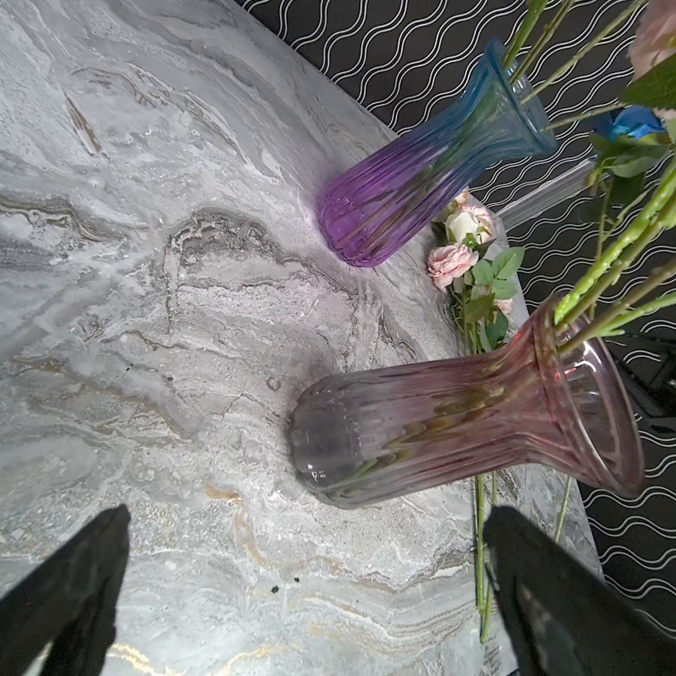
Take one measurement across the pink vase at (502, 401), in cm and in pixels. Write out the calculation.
True size ≈ 22.0 cm
Edge pixels: (293, 411), (626, 396)
Size in pixels = sqrt((626 - 293)^2 + (411 - 396)^2) = 333 px
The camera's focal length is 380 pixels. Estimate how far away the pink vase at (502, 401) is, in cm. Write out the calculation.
Depth = focal length * true size / size in pixels = 380 * 22.0 / 333 = 25.1 cm
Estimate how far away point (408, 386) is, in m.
0.250
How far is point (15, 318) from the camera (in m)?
0.227
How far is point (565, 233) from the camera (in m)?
0.823
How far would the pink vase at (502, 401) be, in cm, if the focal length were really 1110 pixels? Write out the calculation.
Depth = focal length * true size / size in pixels = 1110 * 22.0 / 333 = 73.3 cm
